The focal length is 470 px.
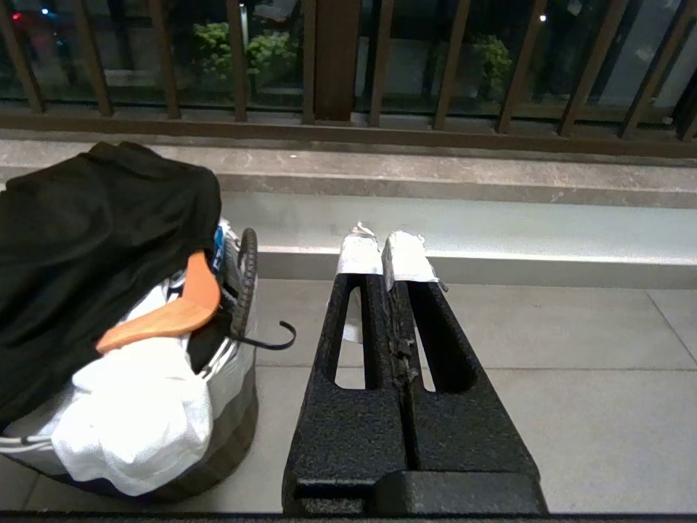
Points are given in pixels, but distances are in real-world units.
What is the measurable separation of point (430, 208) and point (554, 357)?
36.4 cm

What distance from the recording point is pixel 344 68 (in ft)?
2.734

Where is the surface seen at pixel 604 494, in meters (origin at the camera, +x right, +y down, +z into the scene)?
(0.383, 0.348, 0.702)

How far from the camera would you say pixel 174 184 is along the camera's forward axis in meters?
0.627

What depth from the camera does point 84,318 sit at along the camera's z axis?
1.543 ft

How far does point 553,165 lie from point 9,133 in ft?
3.348

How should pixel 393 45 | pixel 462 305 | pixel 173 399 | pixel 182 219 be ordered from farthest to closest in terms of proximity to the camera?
pixel 462 305 → pixel 393 45 → pixel 182 219 → pixel 173 399

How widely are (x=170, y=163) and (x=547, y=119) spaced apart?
698mm

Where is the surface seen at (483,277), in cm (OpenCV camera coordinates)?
(28.9, 3.3, 100.6)

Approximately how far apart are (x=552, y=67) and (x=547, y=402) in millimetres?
596

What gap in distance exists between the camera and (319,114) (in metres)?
0.886

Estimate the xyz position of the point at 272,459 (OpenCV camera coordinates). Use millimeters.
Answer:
(-114, 299, 708)

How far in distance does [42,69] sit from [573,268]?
1.099 metres

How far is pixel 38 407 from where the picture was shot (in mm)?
414

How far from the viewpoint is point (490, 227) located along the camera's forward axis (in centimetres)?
94.5

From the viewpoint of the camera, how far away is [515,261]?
0.984 metres

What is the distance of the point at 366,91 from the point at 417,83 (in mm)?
95

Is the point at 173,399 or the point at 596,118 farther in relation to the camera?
the point at 596,118

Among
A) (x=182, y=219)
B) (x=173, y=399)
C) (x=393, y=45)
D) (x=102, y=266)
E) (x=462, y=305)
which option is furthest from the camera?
(x=462, y=305)

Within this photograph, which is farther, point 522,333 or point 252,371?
point 522,333

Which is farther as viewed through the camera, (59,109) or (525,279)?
(525,279)

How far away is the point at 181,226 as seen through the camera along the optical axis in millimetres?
585

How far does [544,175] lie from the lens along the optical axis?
87.4 cm
